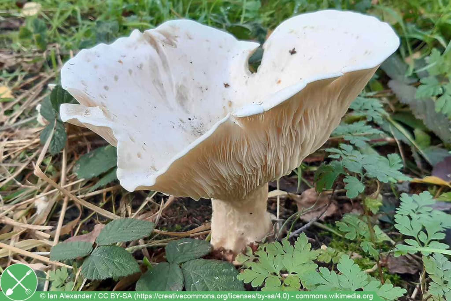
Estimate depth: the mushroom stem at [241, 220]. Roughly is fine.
33 cm.
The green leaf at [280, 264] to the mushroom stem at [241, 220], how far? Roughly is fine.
6 cm.
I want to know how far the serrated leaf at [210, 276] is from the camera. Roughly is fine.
29 cm.
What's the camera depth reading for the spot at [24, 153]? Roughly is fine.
44 cm.
